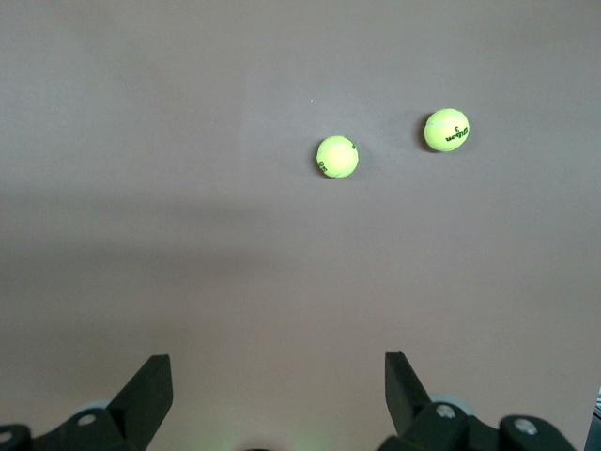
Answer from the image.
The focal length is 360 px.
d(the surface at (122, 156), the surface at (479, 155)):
24.2 inches
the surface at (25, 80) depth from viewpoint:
22.8 inches
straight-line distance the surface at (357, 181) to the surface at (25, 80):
22.3 inches
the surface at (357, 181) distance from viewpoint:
25.0 inches
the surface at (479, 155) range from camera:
25.1 inches
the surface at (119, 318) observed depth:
25.7 inches
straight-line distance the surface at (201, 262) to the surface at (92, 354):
10.6 inches
